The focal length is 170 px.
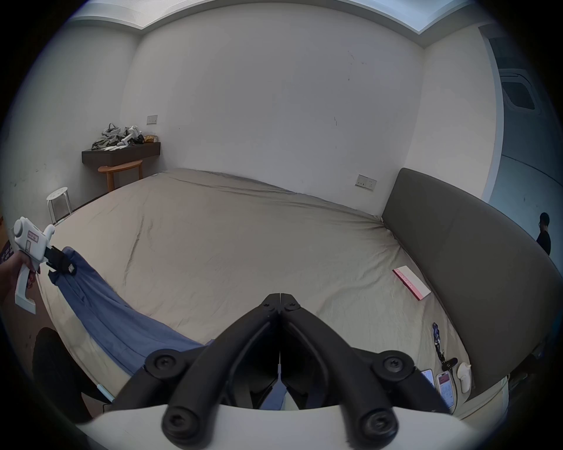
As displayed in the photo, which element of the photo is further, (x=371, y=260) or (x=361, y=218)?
(x=361, y=218)

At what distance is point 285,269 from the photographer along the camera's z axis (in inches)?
22.24

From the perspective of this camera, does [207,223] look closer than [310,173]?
Yes

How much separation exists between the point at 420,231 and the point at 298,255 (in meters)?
0.79

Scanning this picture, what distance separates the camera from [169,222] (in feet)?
2.06

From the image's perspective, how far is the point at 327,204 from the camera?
1263 millimetres

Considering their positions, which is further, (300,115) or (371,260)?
(300,115)

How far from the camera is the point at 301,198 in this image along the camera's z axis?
4.113 feet

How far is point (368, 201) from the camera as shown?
51.68 inches

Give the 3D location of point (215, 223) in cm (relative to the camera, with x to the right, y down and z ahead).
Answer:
(-29.6, -0.7, 71.0)

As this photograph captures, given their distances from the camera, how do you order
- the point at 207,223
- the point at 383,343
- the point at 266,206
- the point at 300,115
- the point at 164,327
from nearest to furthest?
1. the point at 164,327
2. the point at 383,343
3. the point at 207,223
4. the point at 266,206
5. the point at 300,115

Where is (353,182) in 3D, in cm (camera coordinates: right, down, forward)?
(59.2, -35.3, 126.7)

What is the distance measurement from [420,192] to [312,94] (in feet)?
3.45

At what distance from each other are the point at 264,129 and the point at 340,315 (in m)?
1.30

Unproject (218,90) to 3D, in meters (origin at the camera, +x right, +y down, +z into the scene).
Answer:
(-0.533, -1.140, 1.037)

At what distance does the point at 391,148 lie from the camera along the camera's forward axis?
1.08m

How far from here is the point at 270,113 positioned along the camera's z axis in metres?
1.11

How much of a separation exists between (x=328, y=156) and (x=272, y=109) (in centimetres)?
57.7

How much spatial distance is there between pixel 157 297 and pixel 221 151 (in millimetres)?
1278

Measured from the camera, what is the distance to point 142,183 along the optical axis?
91.8cm

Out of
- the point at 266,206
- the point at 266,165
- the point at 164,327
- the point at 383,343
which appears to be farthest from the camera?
the point at 266,165

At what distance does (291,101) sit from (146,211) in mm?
1220

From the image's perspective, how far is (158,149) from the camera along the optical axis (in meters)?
1.30
